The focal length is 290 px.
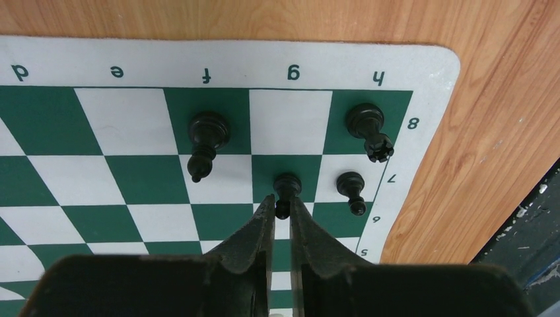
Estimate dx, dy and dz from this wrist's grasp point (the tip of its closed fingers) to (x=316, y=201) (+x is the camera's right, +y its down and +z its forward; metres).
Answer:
(0.021, 0.007, 0.025)

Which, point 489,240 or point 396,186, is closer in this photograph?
point 396,186

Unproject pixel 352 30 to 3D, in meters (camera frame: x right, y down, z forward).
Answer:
(0.027, -0.052, 0.113)

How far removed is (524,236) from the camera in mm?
217

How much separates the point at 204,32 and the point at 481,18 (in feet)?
0.36

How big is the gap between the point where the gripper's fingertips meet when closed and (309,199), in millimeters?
29

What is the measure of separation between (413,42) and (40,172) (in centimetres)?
19.2

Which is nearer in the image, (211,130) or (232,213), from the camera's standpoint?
(211,130)

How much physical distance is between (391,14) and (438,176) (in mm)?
102

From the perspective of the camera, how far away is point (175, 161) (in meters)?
0.15

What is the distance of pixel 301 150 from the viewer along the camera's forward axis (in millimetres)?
148

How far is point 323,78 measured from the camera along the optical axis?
124 mm

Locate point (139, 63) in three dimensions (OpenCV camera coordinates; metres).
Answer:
(-0.059, -0.040, 0.115)

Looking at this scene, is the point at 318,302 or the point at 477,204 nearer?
the point at 318,302

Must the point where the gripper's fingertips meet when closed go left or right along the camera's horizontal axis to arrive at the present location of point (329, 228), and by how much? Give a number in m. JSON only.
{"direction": "right", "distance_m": 0.031}

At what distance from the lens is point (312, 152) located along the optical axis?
0.15 metres

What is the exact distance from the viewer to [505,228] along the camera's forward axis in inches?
8.27

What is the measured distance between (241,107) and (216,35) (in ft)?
0.11

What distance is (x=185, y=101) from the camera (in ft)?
0.42

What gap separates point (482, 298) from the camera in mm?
32

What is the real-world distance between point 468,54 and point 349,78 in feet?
0.17

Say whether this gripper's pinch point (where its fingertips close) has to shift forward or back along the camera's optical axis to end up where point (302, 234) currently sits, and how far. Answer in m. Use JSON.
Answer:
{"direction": "back", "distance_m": 0.061}

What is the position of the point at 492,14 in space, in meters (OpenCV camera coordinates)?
(0.082, -0.058, 0.112)

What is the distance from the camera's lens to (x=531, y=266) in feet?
0.81

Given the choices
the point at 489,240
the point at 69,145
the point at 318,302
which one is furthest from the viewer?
the point at 489,240

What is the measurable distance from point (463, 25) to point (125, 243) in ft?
0.73

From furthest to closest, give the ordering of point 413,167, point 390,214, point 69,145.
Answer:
point 390,214, point 413,167, point 69,145
